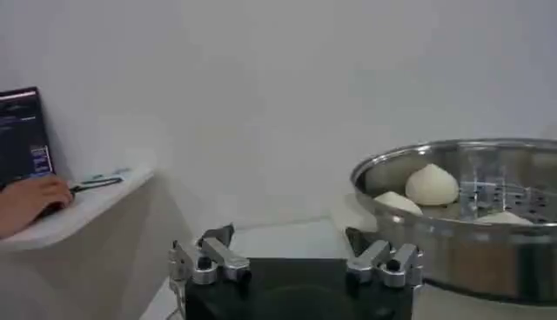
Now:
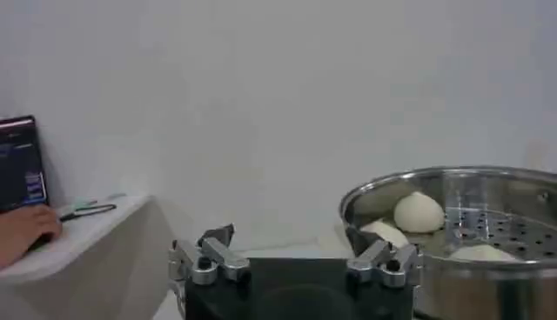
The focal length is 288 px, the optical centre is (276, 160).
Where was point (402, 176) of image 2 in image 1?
[416, 149]
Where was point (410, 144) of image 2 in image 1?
[422, 120]
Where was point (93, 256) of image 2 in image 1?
[100, 230]
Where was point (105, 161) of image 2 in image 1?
[110, 135]
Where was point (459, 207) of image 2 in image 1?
[474, 181]
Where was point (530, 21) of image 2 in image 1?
out of view
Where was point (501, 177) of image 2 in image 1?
[524, 150]
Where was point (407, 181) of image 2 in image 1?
[422, 154]
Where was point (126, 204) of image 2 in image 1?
[131, 179]
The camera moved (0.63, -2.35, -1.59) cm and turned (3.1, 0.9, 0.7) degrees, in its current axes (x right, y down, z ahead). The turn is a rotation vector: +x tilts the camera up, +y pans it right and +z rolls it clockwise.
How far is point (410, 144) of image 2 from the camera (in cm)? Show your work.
Match in image 1: (422, 120)
Lens distortion: small
With the camera's turn undone = (422, 120) rotated by (-3.1, -0.9, -0.7) degrees = (415, 134)
Parallax in y = 134 - 144 = -10 px
Pixels from centre = 134 - 160 = -26 px
Depth = (focal length * move down - pixels from centre * move ahead) / parallax = (288 * (-2.35) - (-26) * (-1.59)) / (-10) = (-676.8 - 41.34) / (-10) = -718.14 / (-10) = 71.8 cm
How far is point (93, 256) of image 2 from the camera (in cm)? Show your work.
Match in image 1: (100, 230)
Lens distortion: small
With the camera's turn undone = (100, 230) rotated by (-3.1, -0.9, -0.7) degrees = (92, 250)
Parallax in y = 250 - 256 = -6 px, too small to triangulate
Estimated depth: about 85.6 cm
